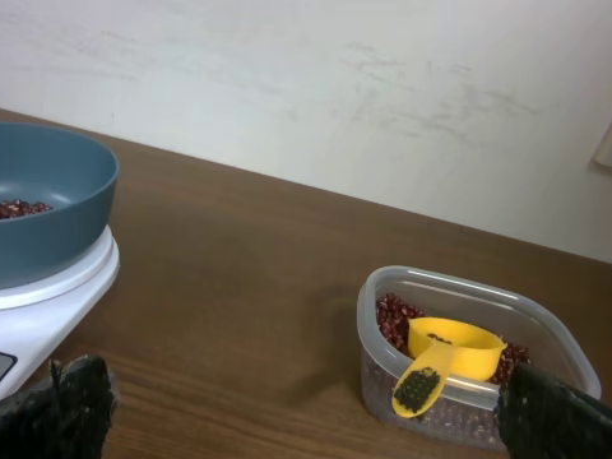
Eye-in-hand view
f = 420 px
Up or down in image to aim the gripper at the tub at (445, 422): down
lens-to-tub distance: 273 millimeters
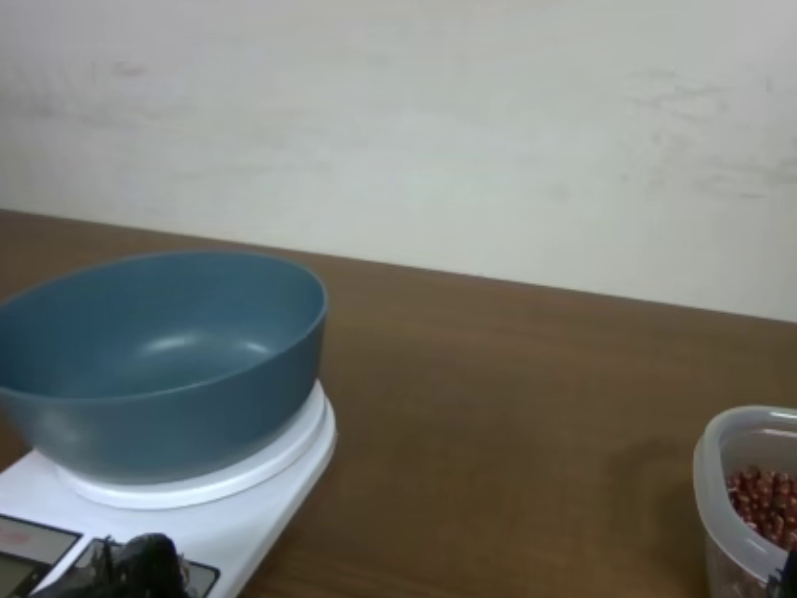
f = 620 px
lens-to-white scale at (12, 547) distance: 285 millimeters
